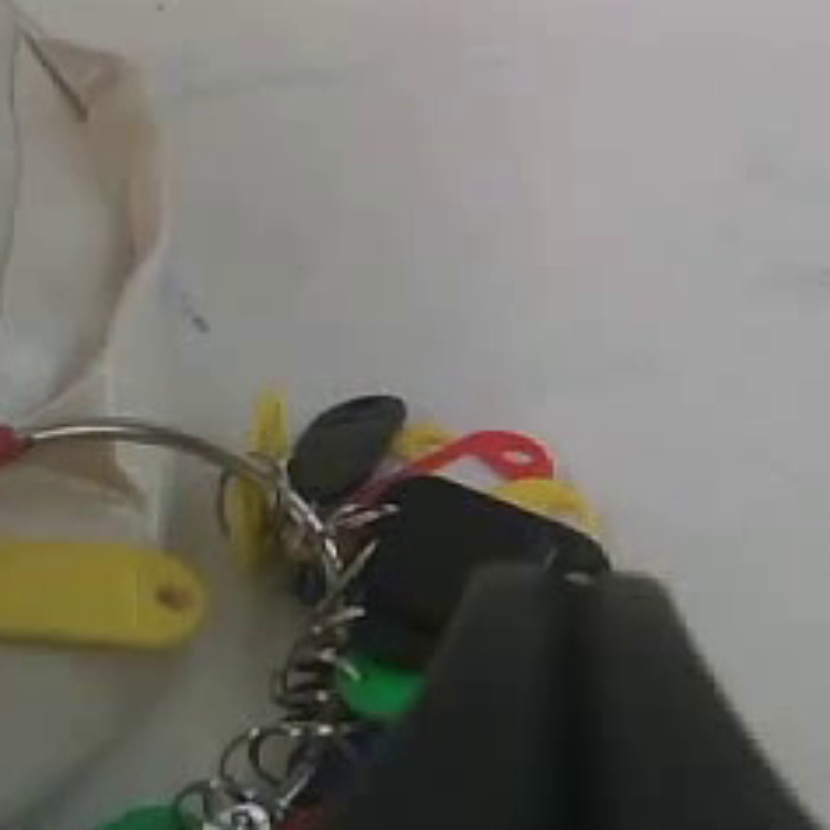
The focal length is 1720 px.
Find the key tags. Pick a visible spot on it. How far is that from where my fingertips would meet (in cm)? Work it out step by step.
Where the fingertips would meet: at (561, 704), depth ≈ 12.0 cm
Key tags: at (64, 590), depth ≈ 31.9 cm
Ahead = object depth - fingertip depth = 31.9 - 12.0 = 19.9 cm
Right of the fingertips ≈ -9.2 cm
Down from the fingertips ≈ 3.1 cm
Straight-line distance = √(ahead² + right² + down²) = √(19.9² + (-9.2)² + 3.1²) = 22.1 cm
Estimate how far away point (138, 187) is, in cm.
42.1
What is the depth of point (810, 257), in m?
0.444
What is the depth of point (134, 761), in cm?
31.3
